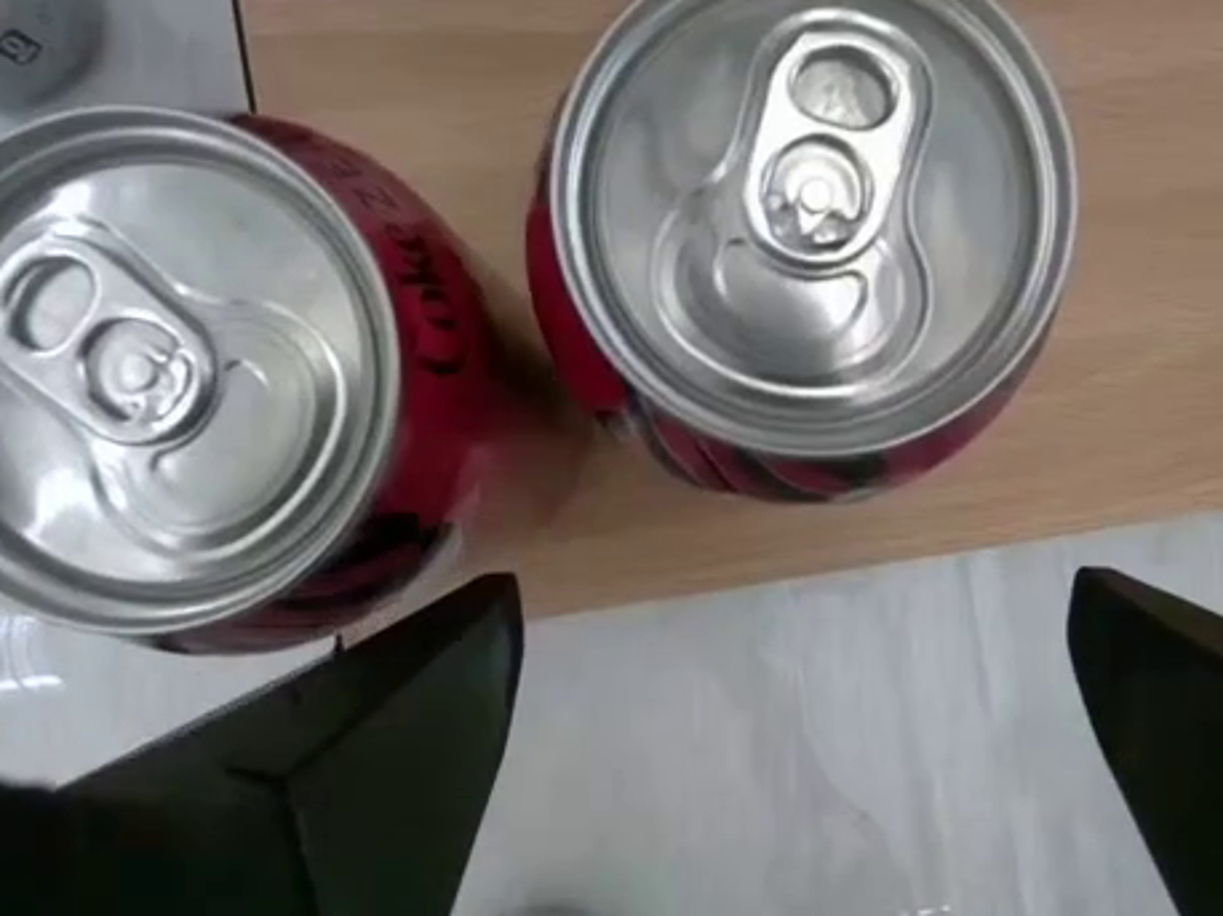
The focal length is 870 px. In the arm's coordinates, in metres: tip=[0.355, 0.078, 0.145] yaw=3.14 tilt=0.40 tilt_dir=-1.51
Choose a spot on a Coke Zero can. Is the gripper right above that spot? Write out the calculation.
Coke Zero can: pixel (158, 375)
Where the gripper would land: (768, 572)
Gap right in the image ≈ -0.067 m
Gap up in the image ≈ 0.029 m
Image right, in the arm's axes = (cos(yaw), sin(yaw)) = (cos(3.14), sin(3.14)) = (-1.000, 0.002)
Image up, in the arm's axes = (-sin(yaw), cos(yaw)) = (-0.002, -1.000)
Move = gap right · image right + gap up · image up = -0.067 · (-1.000, 0.002) + 0.029 · (-0.002, -1.000) = (0.067, -0.029) m
Goal = tip + move = (0.355, 0.078) + (0.067, -0.029) = (0.422, 0.049) m
Length of the move = √(0.067² + (-0.029)²) = 0.073 m
Lined up (within 0.02 m)? 0.073 ≥ 0.02, so no
